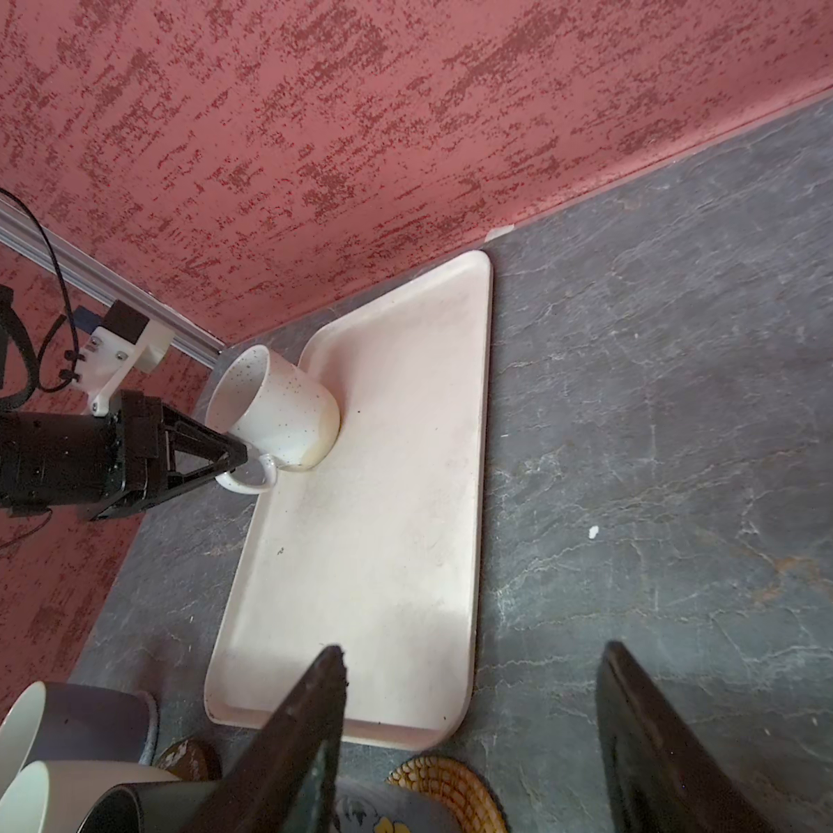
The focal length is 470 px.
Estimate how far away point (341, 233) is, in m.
0.55
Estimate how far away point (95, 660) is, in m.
0.56
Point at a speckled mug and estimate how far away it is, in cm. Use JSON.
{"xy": [274, 405], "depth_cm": 40.9}
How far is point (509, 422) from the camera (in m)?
0.35
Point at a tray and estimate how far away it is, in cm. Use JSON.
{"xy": [383, 542], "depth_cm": 36.8}
